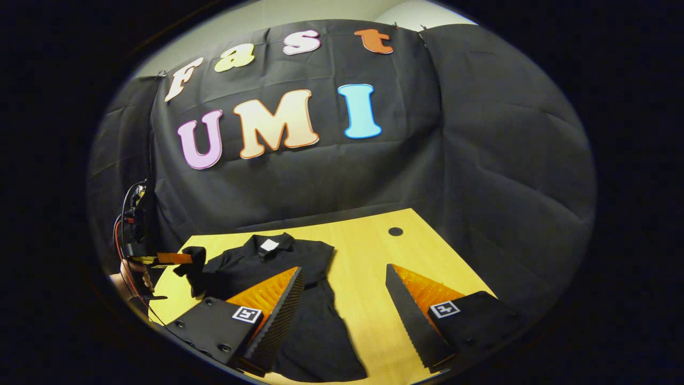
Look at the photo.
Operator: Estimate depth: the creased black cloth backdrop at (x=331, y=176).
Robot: around 31.1 inches
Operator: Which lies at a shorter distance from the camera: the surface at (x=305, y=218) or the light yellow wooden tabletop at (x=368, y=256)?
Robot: the light yellow wooden tabletop at (x=368, y=256)
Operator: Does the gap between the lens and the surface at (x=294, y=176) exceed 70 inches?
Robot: no
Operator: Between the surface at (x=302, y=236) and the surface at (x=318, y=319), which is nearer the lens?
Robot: the surface at (x=318, y=319)
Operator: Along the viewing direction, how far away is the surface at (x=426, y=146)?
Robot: around 31.4 inches
